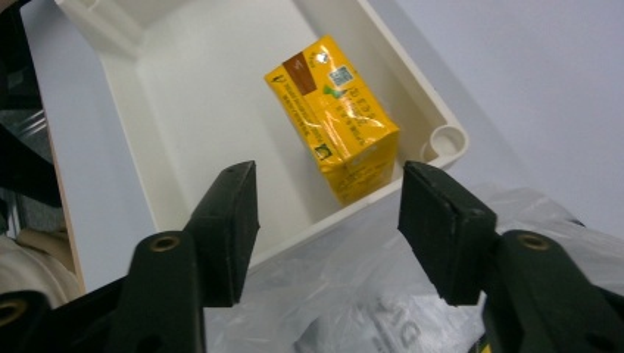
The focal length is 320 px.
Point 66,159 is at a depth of 31.7cm.
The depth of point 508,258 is 6.4cm.
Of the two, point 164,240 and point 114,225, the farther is point 114,225.
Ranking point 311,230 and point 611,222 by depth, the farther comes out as point 611,222.
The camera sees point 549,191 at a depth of 21.8cm.
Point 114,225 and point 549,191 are 34.9cm apart.
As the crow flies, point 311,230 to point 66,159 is 29.1cm.
